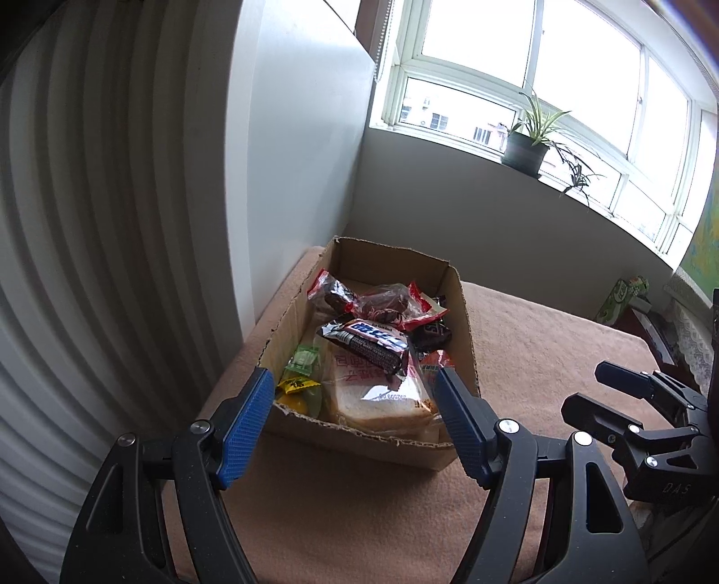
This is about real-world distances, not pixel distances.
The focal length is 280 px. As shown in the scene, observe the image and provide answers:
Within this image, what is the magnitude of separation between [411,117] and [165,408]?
1602 mm

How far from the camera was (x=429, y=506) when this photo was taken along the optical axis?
16.8 centimetres

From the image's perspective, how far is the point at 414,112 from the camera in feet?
4.055

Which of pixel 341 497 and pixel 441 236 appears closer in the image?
pixel 341 497

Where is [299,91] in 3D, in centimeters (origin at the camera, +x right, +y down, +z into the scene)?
(-6.1, -23.1, 24.1)

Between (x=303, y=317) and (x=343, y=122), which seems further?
(x=343, y=122)

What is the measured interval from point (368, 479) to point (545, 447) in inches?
6.42

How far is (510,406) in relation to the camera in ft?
0.837

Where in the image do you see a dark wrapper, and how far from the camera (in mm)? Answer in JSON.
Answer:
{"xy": [432, 332], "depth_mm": 298}

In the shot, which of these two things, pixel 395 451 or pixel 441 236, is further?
pixel 441 236

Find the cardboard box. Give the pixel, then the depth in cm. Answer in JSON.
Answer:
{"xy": [360, 442], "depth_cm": 16.5}

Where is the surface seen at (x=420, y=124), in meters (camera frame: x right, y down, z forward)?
(0.365, -0.956, 1.271)

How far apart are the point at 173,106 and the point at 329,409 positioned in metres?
0.264

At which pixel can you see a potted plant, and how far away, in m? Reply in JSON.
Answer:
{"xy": [526, 152], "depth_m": 0.623}

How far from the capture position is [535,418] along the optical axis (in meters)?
0.242

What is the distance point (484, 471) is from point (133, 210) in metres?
0.322

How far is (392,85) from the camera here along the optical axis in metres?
1.109

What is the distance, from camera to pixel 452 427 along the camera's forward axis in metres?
0.086

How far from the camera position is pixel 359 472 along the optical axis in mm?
189

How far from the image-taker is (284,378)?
24.1cm
